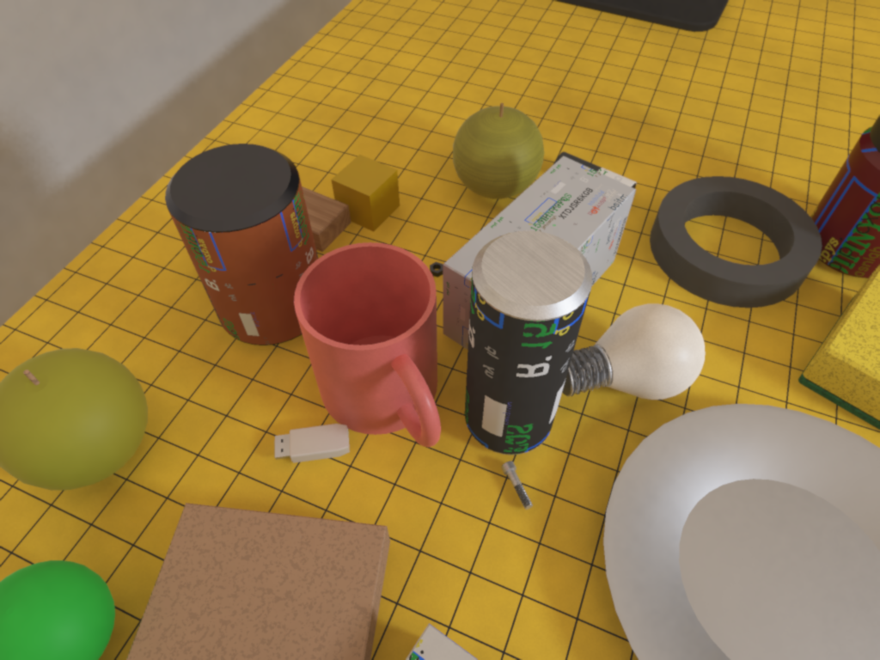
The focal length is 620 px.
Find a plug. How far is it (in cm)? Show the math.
Pixel: (313, 443)
Opposite edges: (275, 448), (348, 438)
Size in the image = sqrt((348 - 275)**2 + (448 - 438)**2) = 74 px
Real size ~ 4.3 cm
Depth = focal length * real size / size in the image = 620 * 4.3 / 74 = 36.0 cm
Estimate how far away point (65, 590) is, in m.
0.272
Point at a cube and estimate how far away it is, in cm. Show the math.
Pixel: (367, 191)
Opposite edges: (346, 167), (391, 213)
Size in the image = sqrt((391 - 346)**2 + (213 - 167)**2) = 64 px
Real size ~ 4.8 cm
Depth = focal length * real size / size in the image = 620 * 4.8 / 64 = 46.5 cm
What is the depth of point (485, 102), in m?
0.583
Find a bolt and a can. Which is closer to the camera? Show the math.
Bolt: pixel (516, 483), depth ~ 34.7 cm
Can: pixel (522, 337), depth ~ 27.0 cm
Depths: 27.0 < 34.7
Closer to the camera: can
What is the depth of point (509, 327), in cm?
26.8
